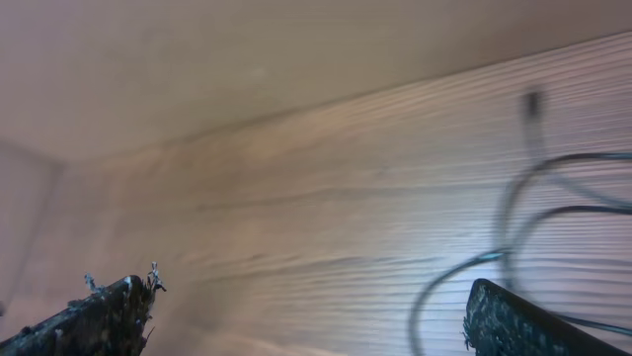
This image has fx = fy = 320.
[request] What's farther from the viewpoint: point x=530, y=221 or point x=512, y=69?
a: point x=530, y=221 b: point x=512, y=69
[reply] b
[request] Depth estimate for point x=68, y=47, please.
a: 9 cm b: 48 cm c: 28 cm d: 16 cm
[reply] b
[request] How far away does point x=383, y=160 sit from the point where this was shot?
a: 10 cm b: 4 cm c: 21 cm d: 46 cm
[reply] d
[request] What's the distance to point x=388, y=170 from the camera position?
a: 72 cm b: 45 cm c: 116 cm d: 185 cm
[reply] b
[request] Find the distance between point x=45, y=50 and the camera.
a: 49 cm b: 23 cm c: 10 cm
[reply] a
[request] Could you estimate how far point x=586, y=97 is from the camera?
a: 15 cm b: 24 cm c: 56 cm d: 36 cm
[reply] d
[request] Length of the straight line joining point x=512, y=69 and point x=530, y=221?
a: 36 cm b: 114 cm c: 64 cm d: 20 cm
[reply] d
